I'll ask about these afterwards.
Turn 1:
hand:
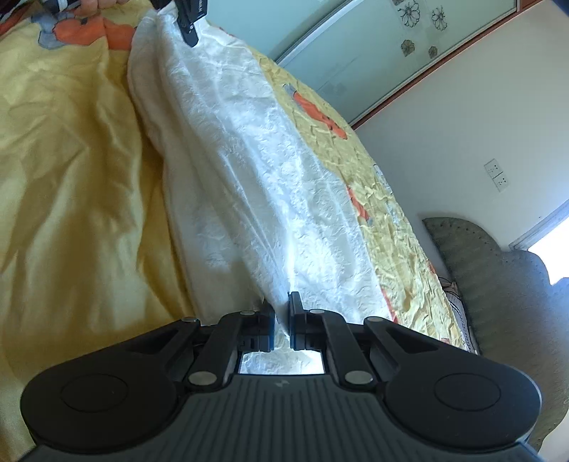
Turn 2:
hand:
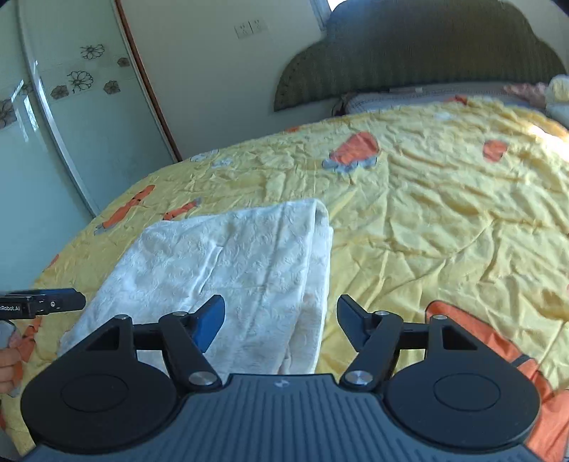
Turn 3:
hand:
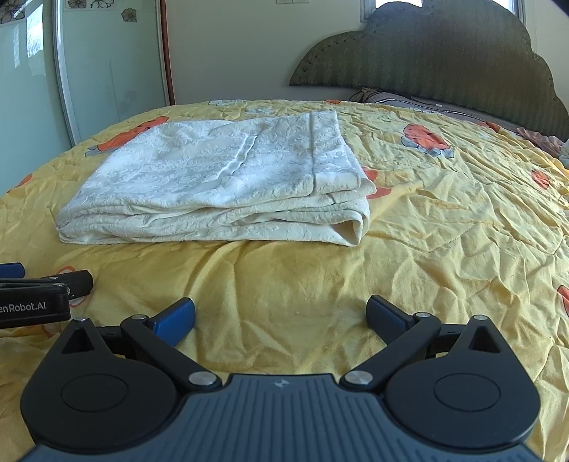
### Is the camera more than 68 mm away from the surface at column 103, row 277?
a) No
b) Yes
b) Yes

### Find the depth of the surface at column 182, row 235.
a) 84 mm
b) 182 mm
b) 182 mm

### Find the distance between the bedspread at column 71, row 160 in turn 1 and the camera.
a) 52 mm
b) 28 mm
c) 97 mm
c) 97 mm

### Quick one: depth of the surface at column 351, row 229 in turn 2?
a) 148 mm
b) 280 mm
b) 280 mm

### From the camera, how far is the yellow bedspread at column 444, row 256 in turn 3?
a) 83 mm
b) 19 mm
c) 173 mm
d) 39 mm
c) 173 mm

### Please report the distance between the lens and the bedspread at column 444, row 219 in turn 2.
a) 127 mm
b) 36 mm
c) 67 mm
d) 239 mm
d) 239 mm

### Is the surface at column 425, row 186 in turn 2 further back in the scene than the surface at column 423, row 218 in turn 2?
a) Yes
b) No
a) Yes

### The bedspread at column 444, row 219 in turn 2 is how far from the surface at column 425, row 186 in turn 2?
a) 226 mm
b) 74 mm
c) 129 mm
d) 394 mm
b) 74 mm

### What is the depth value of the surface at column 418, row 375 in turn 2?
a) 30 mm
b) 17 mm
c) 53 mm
c) 53 mm

